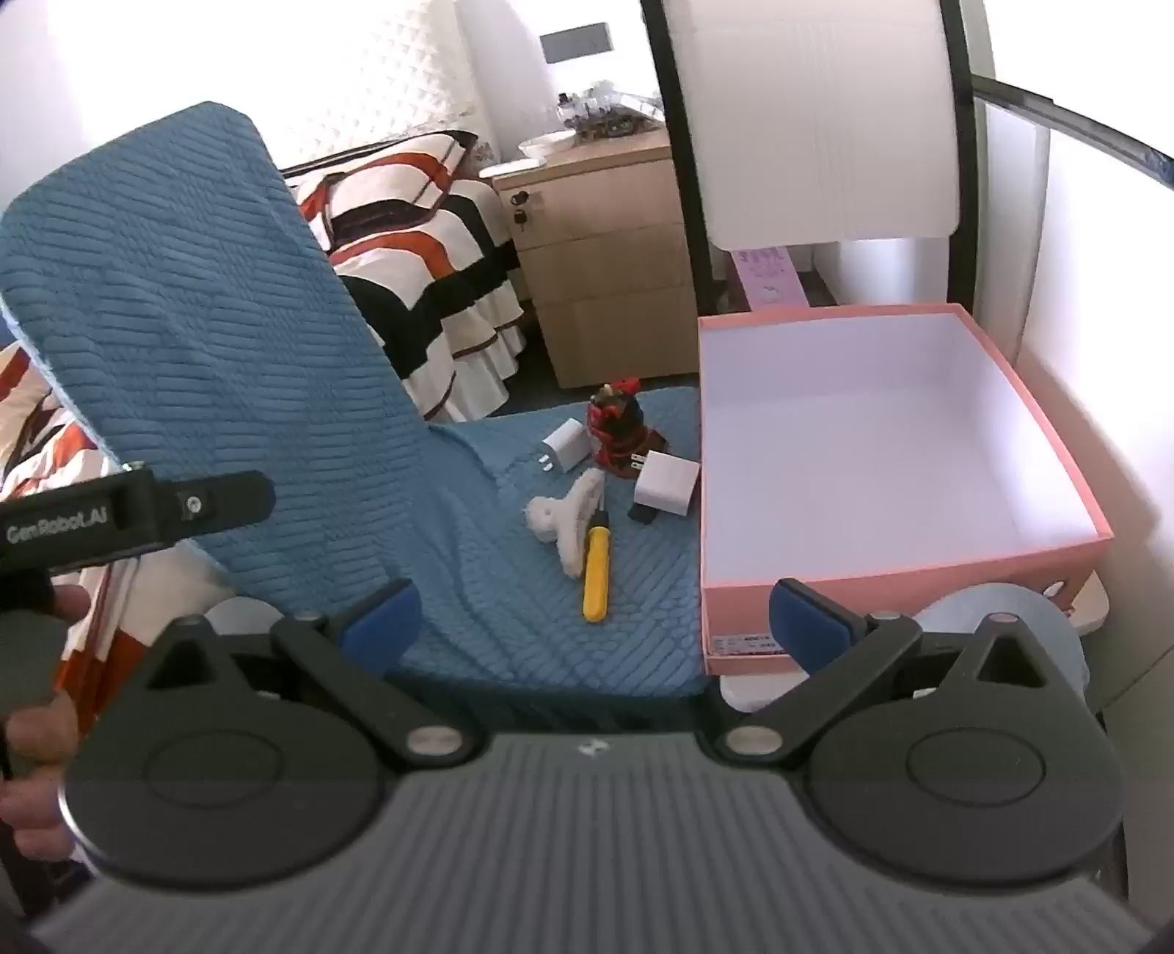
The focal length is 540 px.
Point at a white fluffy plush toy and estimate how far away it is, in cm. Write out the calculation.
Position in the image: (556, 521)
Edge pixels: (526, 508), (587, 524)
Size in the image = √((587 − 526)² + (524 − 508)²) = 63 px
Physical size ≈ 6.1 cm
Distance = focal length × physical size / size in the image = 540 × 6.1 / 63 = 52.3 cm
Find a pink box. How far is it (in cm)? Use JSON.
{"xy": [882, 461], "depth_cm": 49.6}
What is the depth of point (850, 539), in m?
0.44
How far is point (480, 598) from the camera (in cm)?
49.6
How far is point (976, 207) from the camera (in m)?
0.43
